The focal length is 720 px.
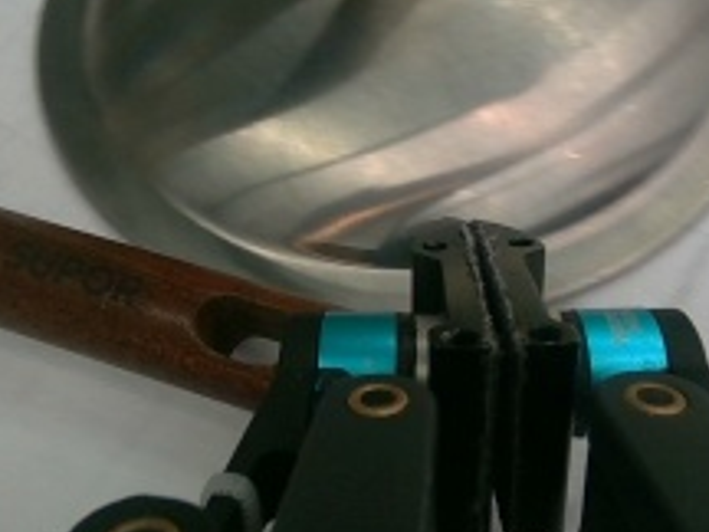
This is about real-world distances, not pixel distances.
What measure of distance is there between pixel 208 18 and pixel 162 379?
2.90 inches

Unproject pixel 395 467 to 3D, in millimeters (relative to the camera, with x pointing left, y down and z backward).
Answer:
(-3, 16, -56)

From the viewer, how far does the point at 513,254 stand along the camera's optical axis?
0.087 meters

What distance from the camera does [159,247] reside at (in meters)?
0.122

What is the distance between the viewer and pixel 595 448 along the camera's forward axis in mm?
66

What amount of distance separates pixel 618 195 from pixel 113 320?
80mm

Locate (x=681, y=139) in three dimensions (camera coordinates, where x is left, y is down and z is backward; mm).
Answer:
(-56, -22, -118)

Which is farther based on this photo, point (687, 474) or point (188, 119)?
point (188, 119)

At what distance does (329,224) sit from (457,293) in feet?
0.139

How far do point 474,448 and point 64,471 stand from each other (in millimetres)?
67

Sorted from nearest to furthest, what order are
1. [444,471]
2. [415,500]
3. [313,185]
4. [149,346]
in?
[415,500]
[444,471]
[149,346]
[313,185]

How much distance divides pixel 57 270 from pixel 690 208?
100 mm

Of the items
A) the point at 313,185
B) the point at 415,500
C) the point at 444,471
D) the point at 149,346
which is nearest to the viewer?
the point at 415,500

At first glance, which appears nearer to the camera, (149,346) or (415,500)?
(415,500)

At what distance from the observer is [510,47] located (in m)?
0.125

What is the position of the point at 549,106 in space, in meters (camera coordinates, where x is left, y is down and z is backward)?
(-0.034, -0.027, -0.120)

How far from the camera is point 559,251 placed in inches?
4.40

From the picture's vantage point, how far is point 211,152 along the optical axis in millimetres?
126

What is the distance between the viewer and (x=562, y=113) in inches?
4.72

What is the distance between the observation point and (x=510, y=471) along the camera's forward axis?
0.074 meters

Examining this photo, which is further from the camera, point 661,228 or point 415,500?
point 661,228

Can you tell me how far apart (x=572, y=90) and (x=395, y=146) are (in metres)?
0.033

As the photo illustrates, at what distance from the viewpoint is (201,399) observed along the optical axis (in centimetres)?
11.0
